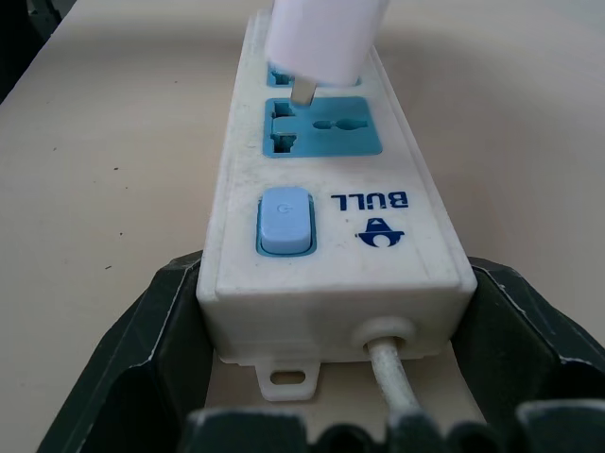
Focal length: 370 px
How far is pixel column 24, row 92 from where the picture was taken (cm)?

19.0

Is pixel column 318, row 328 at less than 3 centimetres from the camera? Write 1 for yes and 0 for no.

0

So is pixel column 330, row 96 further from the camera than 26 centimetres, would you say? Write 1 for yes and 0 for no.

0

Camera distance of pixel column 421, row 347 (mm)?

82

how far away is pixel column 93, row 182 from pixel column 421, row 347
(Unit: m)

0.130

